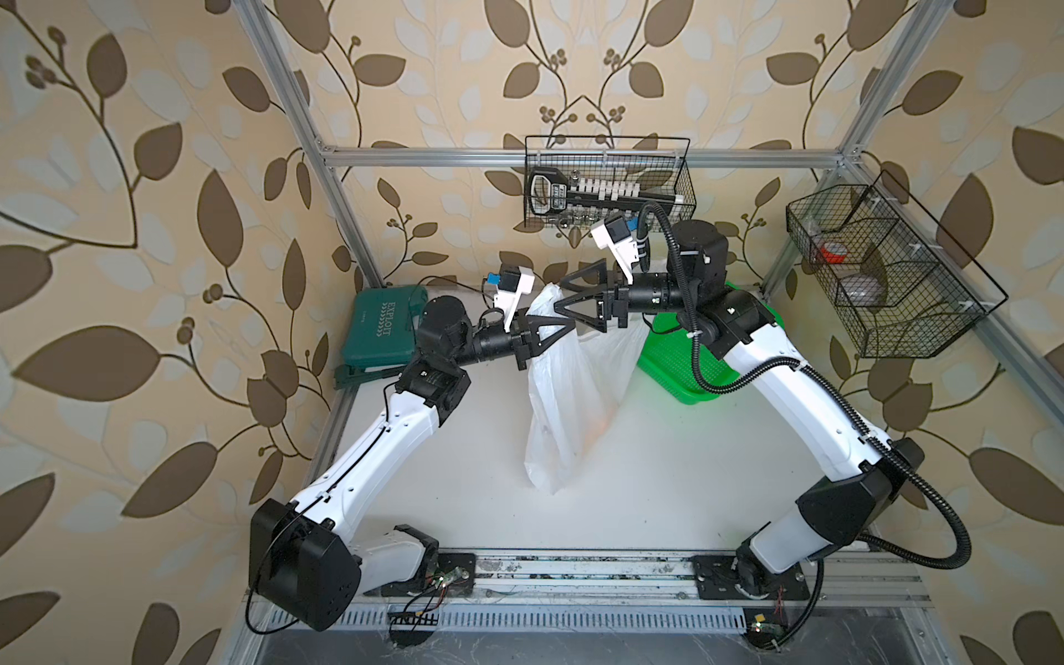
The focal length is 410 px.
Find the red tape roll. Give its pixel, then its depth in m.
(835, 252), 0.828 m
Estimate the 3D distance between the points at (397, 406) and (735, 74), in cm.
89.0
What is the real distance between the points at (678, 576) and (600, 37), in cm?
102.9
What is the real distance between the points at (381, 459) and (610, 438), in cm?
58.1
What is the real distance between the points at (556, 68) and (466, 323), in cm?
59.1
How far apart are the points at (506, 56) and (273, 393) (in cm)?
81.6
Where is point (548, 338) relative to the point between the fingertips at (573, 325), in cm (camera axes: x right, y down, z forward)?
-3.9, 2.0, 0.2
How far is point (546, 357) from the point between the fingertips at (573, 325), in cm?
6.7
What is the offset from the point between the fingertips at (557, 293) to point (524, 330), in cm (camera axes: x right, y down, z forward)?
-4.7, 5.5, -2.8
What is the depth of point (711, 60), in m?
0.806
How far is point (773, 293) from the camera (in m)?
1.252
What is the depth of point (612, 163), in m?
0.935
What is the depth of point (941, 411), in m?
0.725
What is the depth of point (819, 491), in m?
0.464
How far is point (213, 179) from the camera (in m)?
0.672
